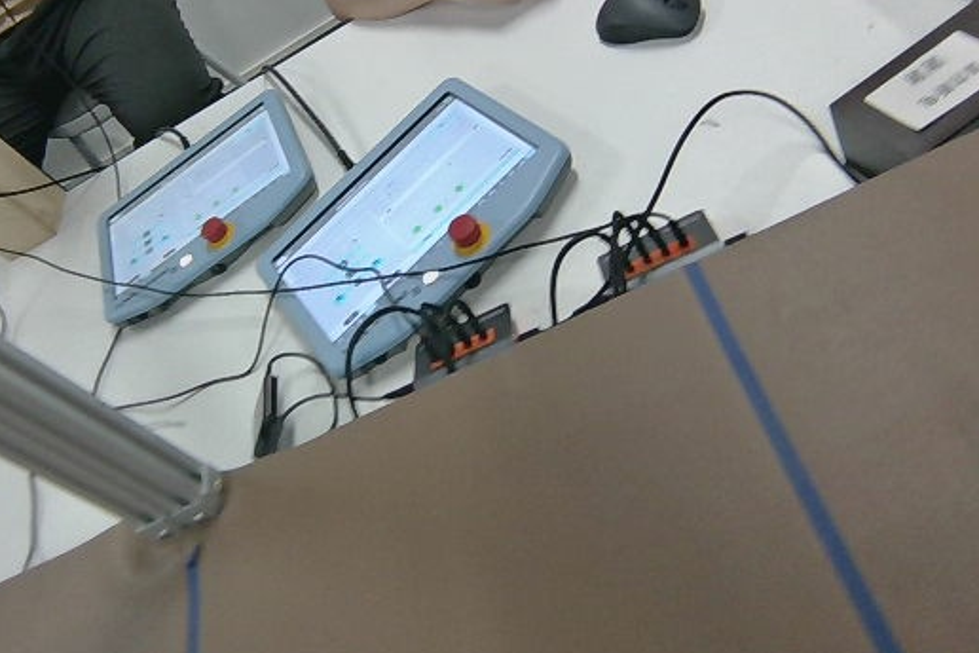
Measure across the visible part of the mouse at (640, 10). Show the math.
Real size ≈ 9.7 cm
Endpoints: (599, 14), (701, 6)
Size in pixels = sqrt((701 - 599)^2 + (14 - 6)^2) = 102 px
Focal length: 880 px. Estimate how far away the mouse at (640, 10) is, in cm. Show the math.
Distance = focal length * real size / size in pixels = 880 * 9.7 / 102 = 83.7 cm
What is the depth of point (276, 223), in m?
0.97
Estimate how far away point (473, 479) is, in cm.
54.8
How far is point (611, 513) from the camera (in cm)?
49.0
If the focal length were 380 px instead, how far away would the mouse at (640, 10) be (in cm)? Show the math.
Distance = focal length * real size / size in pixels = 380 * 9.7 / 102 = 36.1 cm
